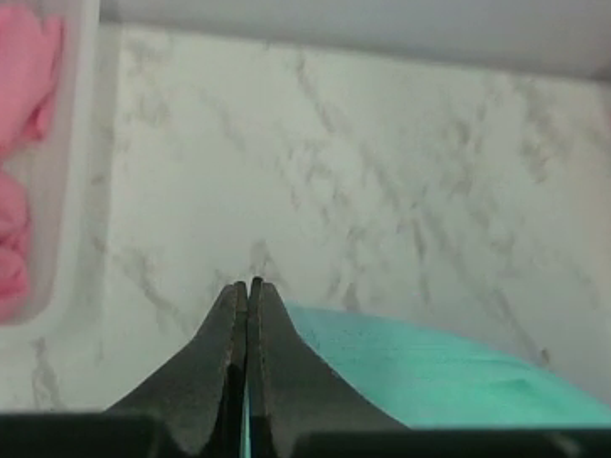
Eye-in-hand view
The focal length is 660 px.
I'm trying to figure out if point (426, 179) or point (31, 189) is closer to the camera. Which?
=> point (31, 189)
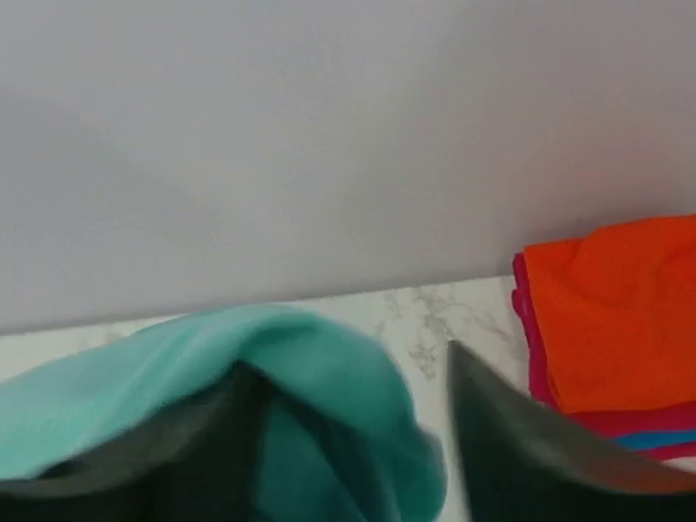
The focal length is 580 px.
I'm trying to figure out if point (72, 295) or point (246, 216) is closer to the camera. Which?
=> point (246, 216)
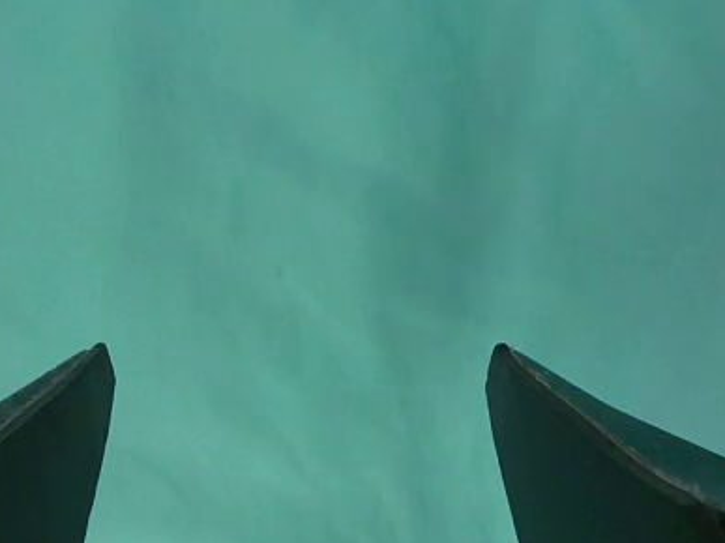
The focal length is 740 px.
I'm trying to figure out if point (330, 351) or point (508, 424) is closer to the camera. Which?
=> point (508, 424)
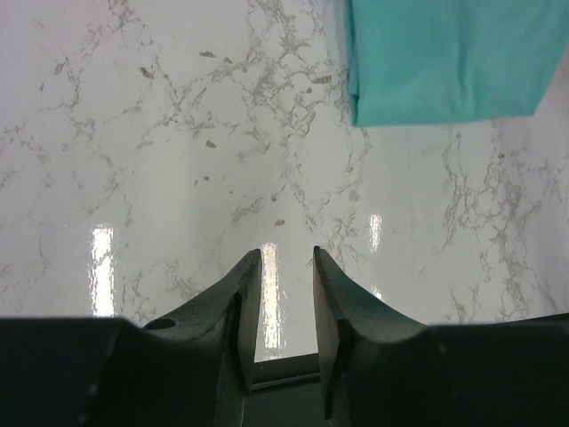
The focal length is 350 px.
I'm trying to figure out if point (233, 374) or point (290, 80) is closer to the camera. Which?
=> point (233, 374)
